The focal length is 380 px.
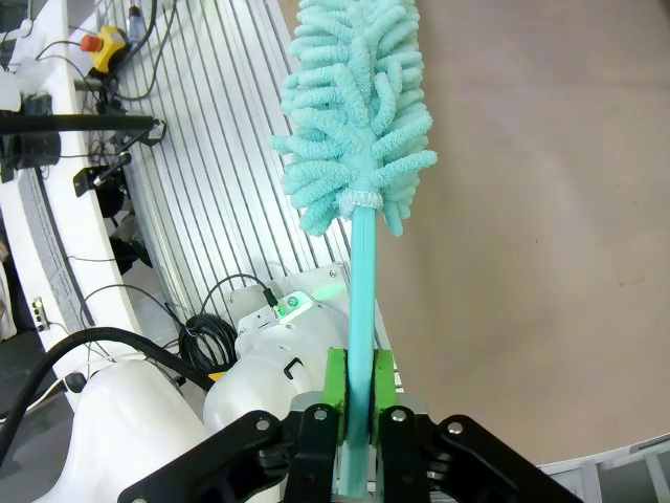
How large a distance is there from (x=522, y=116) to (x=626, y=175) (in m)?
0.111

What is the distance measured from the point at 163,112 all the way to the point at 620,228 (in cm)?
75.3

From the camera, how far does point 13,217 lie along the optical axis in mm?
1032

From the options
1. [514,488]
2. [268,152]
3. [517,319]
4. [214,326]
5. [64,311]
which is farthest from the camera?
[64,311]

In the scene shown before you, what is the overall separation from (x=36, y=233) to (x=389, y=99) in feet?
3.904

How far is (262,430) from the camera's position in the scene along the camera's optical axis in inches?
3.80

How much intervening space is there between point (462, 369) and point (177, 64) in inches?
27.16

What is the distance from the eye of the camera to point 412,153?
13.7cm

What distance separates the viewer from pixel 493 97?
0.302m

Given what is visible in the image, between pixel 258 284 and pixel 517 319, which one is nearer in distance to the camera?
pixel 517 319

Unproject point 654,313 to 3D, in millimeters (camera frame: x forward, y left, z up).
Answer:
(271, -320, -52)

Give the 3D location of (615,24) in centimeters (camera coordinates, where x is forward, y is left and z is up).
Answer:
(22.0, -25.9, 21.1)

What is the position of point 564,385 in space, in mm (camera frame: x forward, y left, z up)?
(335, -251, -131)

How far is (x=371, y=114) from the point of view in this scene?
0.439 feet

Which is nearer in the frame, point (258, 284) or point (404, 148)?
point (404, 148)

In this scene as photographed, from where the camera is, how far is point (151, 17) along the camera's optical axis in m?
0.603

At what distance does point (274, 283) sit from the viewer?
65.8 centimetres

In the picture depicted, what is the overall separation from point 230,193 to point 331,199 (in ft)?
1.783

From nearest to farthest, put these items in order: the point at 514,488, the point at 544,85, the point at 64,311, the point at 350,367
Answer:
the point at 514,488
the point at 350,367
the point at 544,85
the point at 64,311

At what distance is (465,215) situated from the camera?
346mm

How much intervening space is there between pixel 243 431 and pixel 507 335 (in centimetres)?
33.3

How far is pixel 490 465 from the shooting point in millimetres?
81
